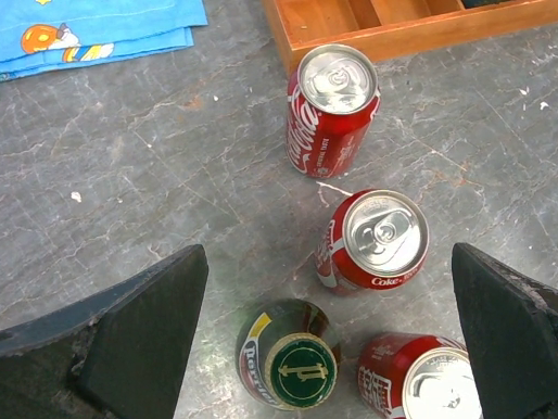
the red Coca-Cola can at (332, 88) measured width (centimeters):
5.9
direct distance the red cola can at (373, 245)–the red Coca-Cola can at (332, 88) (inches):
4.2
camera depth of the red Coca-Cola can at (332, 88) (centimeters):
27.9
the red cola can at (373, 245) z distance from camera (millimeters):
253
